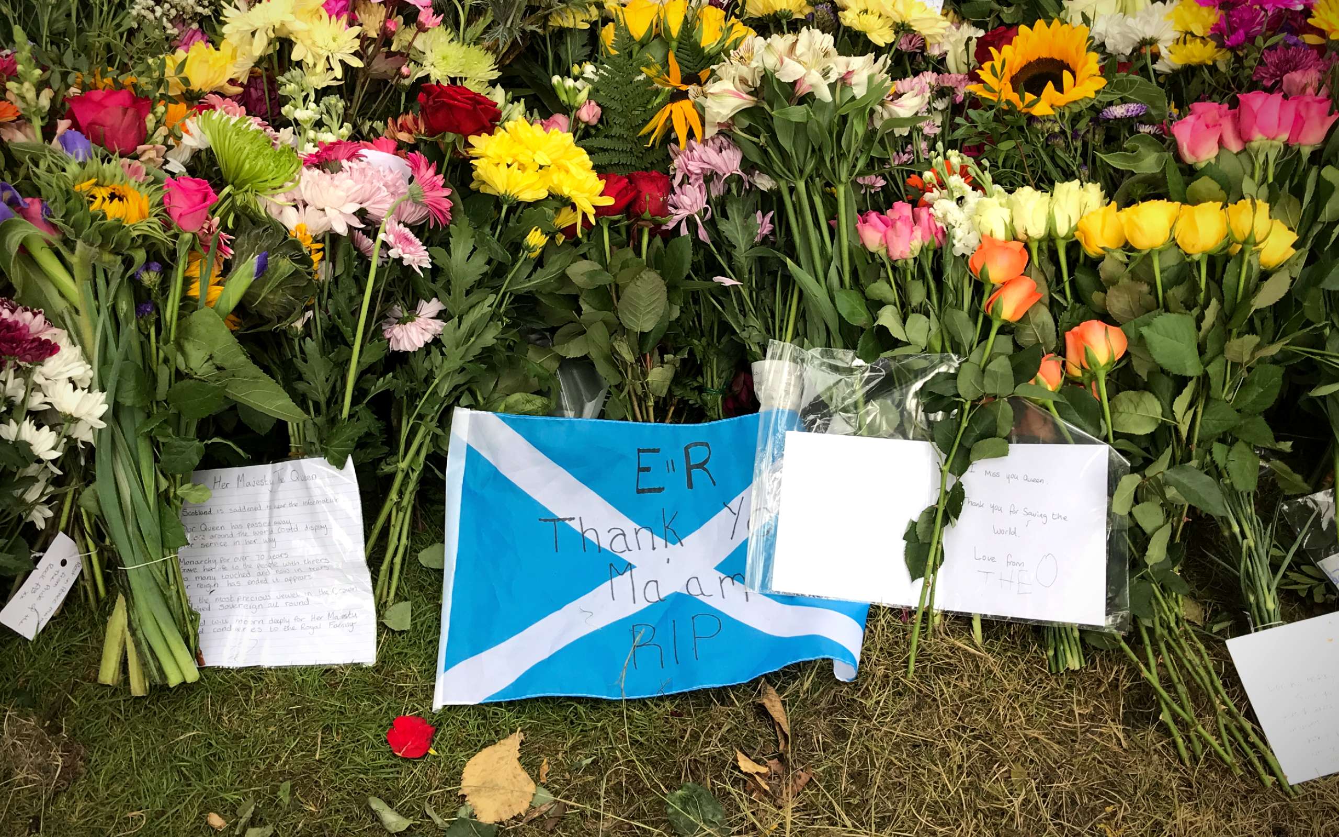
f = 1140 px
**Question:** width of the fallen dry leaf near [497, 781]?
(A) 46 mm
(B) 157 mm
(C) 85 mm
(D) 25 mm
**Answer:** (C)

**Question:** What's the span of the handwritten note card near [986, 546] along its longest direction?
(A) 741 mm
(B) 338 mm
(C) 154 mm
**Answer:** (B)

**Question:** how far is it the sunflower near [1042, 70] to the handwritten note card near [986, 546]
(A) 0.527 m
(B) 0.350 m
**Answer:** (A)

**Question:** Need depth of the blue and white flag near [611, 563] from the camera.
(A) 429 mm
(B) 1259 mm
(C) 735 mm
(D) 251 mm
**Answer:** (B)

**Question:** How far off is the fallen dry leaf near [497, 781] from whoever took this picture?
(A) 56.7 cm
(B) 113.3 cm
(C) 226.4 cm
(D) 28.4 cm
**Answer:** (B)

